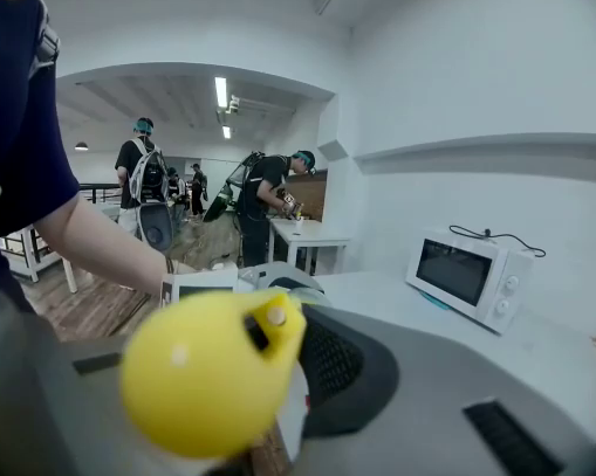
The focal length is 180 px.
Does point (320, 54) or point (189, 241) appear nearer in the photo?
point (320, 54)

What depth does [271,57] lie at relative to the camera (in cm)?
105.7

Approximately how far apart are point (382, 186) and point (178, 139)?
5462 millimetres

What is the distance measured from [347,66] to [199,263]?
116.42 inches

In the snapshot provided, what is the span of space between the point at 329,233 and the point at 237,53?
179.9 centimetres

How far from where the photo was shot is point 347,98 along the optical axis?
4.403 ft

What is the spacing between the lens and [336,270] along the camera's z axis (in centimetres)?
172.3

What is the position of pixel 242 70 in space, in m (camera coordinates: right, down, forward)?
(-0.456, -1.397, 1.053)

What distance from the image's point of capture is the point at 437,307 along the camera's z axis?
0.535 m

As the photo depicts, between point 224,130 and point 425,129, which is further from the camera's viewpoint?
point 224,130

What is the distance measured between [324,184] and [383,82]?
4.690 ft

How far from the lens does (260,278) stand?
0.201 m

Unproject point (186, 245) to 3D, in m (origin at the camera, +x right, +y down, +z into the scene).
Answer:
(-1.901, 0.161, 2.728)

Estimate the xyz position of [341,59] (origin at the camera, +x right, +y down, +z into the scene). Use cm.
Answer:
(47.6, -180.4, 124.4)

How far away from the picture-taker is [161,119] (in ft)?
11.728

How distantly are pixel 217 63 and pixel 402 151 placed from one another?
1.631 metres

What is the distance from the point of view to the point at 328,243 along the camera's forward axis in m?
1.395

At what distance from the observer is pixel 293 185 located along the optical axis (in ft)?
11.085

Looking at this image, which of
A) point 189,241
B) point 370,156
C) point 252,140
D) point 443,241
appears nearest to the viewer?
point 443,241

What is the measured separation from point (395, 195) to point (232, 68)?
1.714m

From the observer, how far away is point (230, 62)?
968 mm

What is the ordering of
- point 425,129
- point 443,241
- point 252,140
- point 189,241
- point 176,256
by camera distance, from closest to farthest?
point 443,241, point 425,129, point 176,256, point 189,241, point 252,140

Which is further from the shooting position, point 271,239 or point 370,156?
point 271,239
